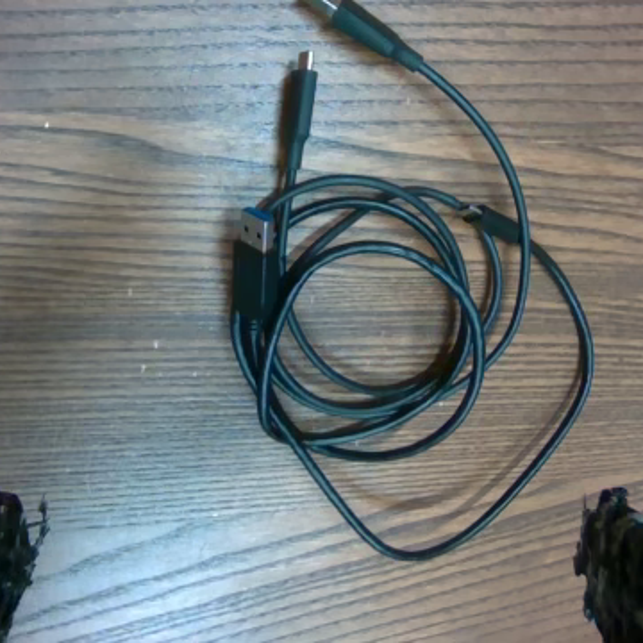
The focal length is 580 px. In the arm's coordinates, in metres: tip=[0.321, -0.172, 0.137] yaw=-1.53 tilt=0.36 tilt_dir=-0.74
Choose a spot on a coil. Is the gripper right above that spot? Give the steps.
Coil: at (265, 358)
Spot straight below the gripper: (218, 335)
Error right in the image ≈ 0.016 m
Error up in the image ≈ -0.006 m
Image right, in the arm's axes = (cos(yaw), sin(yaw)) = (cos(-1.53), sin(-1.53)) = (0.041, -0.999)
Image up, in the arm's axes = (-sin(yaw), cos(yaw)) = (0.999, 0.041)
Move = error right · image right + error up · image up = 0.016 · (0.041, -0.999) + (-0.006) · (0.999, 0.041) = (-0.005, -0.016) m
Target = tip + move = (0.321, -0.172) + (-0.005, -0.016) = (0.316, -0.188) m
Length of the move = √((-0.005)² + (-0.016)²) = 0.017 m
Lined up (within 0.02 m)? 0.017 < 0.02, so yes
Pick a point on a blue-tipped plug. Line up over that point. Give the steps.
Blue-tipped plug: at (254, 242)
Spot straight below the gripper: (218, 335)
Error right in the image ≈ 0.010 m
Error up in the image ≈ 0.039 m
Image right, in the arm's axes = (cos(yaw), sin(yaw)) = (cos(-1.53), sin(-1.53)) = (0.041, -0.999)
Image up, in the arm's axes = (-sin(yaw), cos(yaw)) = (0.999, 0.041)
Move = error right · image right + error up · image up = 0.010 · (0.041, -0.999) + 0.039 · (0.999, 0.041) = (0.039, -0.008) m
Target = tip + move = (0.321, -0.172) + (0.039, -0.008) = (0.360, -0.180) m
Length of the move = √(0.039² + (-0.008)²) = 0.040 m
Already lined up (within 0.02 m)? 0.040 ≥ 0.02, so no
